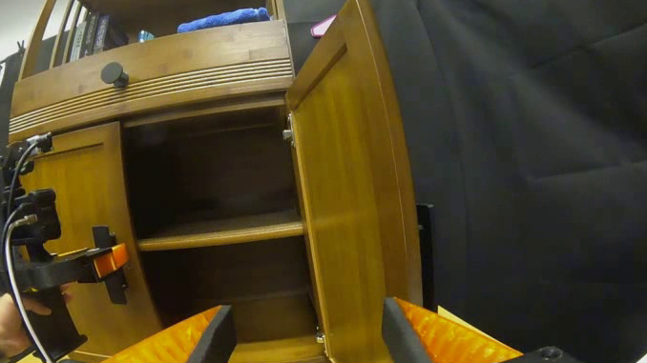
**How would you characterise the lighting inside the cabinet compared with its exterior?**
The interior is noticeably darker.

**What is the distance between the camera and the blue cloth @ <221, 19>?**
~17.9 in.

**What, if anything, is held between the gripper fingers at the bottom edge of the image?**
Nothing appears to be held.

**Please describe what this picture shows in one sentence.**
A wrist or hand-held gripper camera views a wooden cabinet with one door open on empty shelves, beside a dark fabric backdrop, while a second gripper device with a hand near it is visible at the left.

**What distance separates the round knob @ <114, 73> from the camera?**
~14.0 in.

**Depth of point <62, 144> from the viewer?**
~14.3 in.

